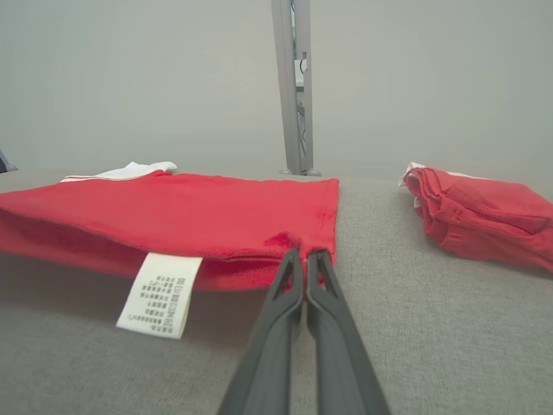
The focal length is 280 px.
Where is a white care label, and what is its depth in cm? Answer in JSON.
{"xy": [156, 304], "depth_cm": 9.9}
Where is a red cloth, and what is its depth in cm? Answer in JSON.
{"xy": [492, 221], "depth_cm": 22.8}
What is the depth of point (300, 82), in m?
0.633
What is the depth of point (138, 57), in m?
0.653
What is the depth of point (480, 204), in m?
0.229
